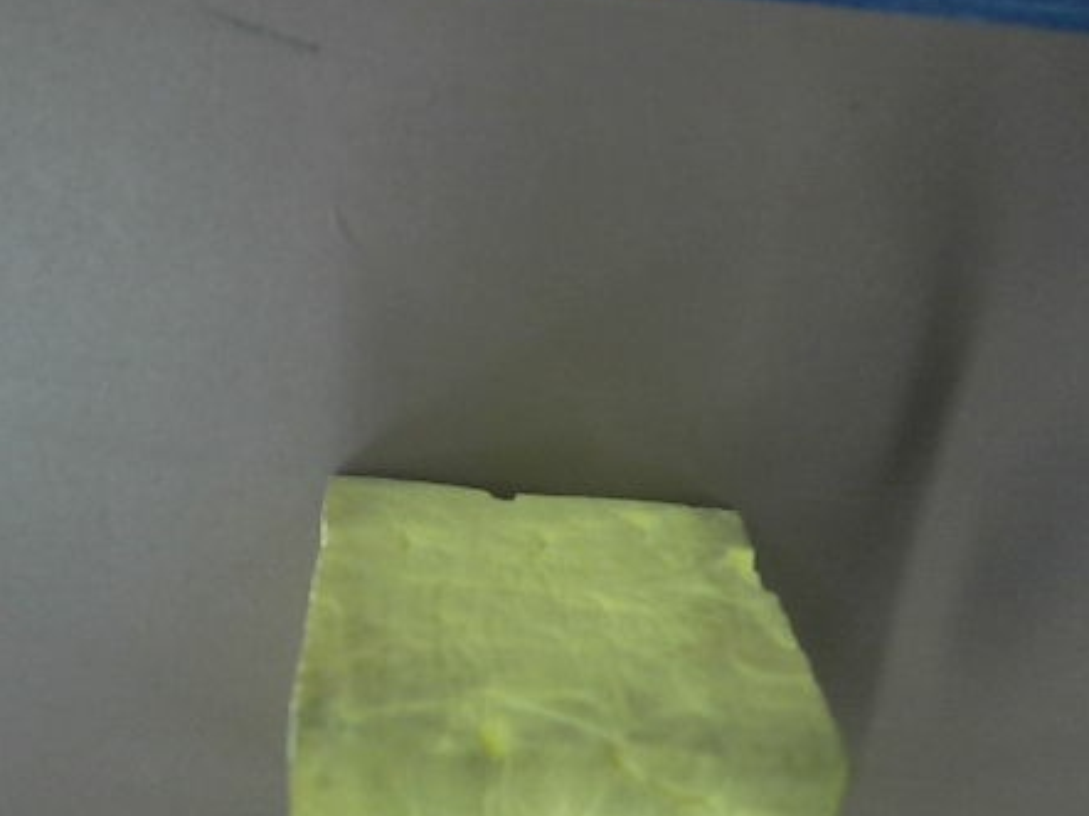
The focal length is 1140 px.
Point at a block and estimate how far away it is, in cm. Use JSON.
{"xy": [553, 790], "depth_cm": 12.2}
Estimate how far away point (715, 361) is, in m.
0.162
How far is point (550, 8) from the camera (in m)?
0.142
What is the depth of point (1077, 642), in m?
0.182
